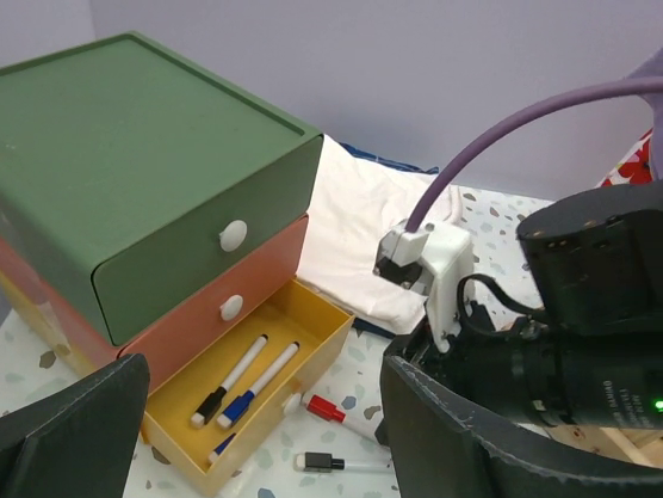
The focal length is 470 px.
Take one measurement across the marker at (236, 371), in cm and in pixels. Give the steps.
Real size: about 11.0 cm
Edges: (194, 427), (265, 335)
Size in the image = sqrt((265 - 194)^2 + (427 - 335)^2) = 116 px
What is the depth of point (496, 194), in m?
0.68
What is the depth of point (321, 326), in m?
0.45
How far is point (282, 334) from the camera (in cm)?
46.5
